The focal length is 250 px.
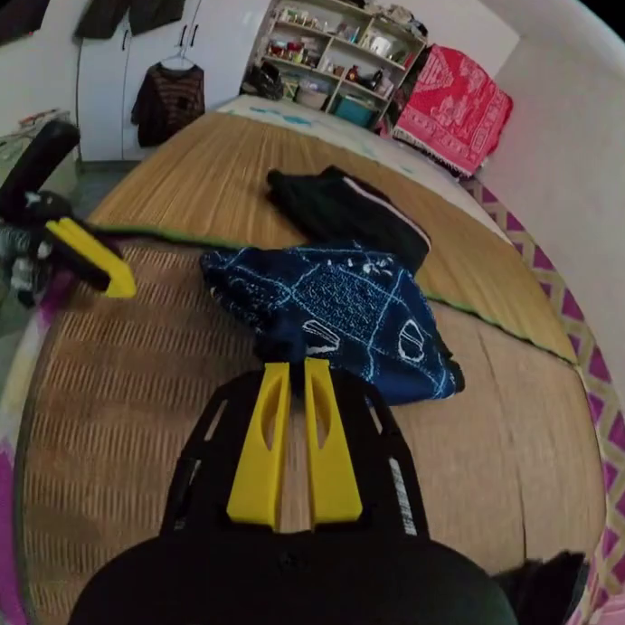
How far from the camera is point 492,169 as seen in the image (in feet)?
6.08

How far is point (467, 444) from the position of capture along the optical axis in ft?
1.10

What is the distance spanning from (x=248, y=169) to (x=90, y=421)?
614 mm

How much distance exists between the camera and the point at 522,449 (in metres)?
0.39

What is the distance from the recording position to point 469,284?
0.68 metres

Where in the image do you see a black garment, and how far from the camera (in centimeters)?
[342,211], 51.8 centimeters

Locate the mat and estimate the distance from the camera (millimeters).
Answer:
(134, 374), 224 millimeters

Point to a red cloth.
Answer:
(454, 107)

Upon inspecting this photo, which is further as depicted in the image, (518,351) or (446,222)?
(446,222)

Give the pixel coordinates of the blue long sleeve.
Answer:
(351, 310)

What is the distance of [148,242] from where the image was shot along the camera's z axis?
0.34 meters

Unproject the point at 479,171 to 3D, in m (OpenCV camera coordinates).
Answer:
(1.550, -1.390, 1.973)

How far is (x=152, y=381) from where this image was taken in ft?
0.75

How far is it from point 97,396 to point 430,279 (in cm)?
64.4

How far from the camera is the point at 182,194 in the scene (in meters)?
0.44

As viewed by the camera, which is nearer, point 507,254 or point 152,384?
point 152,384

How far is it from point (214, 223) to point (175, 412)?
12.46 inches

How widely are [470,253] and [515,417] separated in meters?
0.64

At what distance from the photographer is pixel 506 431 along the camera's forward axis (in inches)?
15.53

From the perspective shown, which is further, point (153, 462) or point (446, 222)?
point (446, 222)

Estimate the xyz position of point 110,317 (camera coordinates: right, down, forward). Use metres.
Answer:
(-0.238, -0.004, 0.249)
